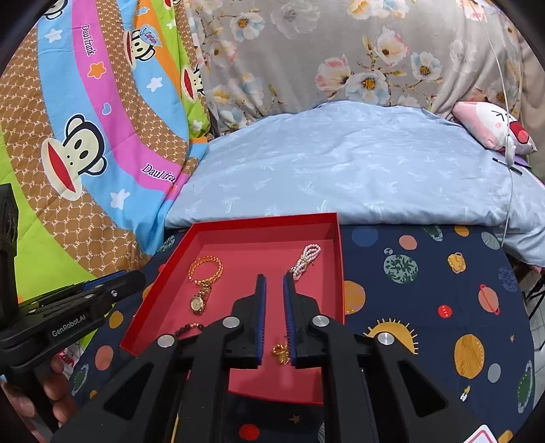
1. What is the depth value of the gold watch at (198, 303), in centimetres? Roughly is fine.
26cm
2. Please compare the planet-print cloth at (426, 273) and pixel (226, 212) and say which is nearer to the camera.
The planet-print cloth at (426, 273)
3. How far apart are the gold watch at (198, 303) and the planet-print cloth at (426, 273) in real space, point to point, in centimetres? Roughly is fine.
31cm
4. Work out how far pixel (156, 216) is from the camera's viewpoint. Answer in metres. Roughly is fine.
0.42m
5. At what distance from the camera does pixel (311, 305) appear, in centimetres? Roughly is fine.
9cm
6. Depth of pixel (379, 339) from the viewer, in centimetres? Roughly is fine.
6cm
